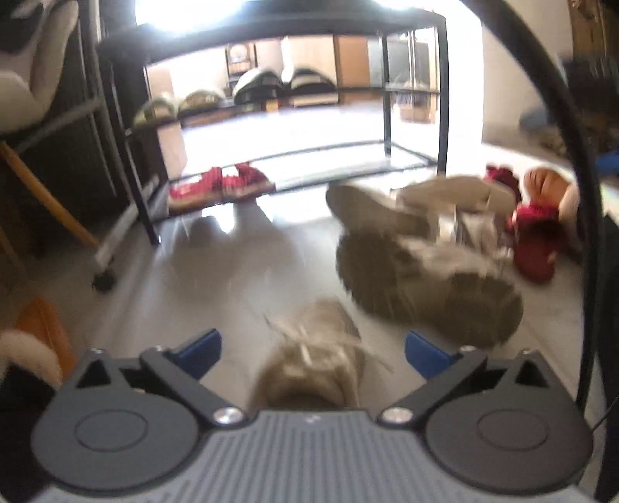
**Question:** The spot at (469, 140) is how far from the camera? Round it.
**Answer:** Maybe 110 centimetres.

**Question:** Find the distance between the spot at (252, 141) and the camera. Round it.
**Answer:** I'd say 114 centimetres.

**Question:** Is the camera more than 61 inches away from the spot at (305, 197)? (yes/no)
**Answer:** no

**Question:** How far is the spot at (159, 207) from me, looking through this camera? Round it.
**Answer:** It's roughly 56 centimetres from the lens.

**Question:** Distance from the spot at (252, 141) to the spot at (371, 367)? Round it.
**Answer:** 110 centimetres

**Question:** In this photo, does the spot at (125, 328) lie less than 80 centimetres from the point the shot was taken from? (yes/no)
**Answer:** yes

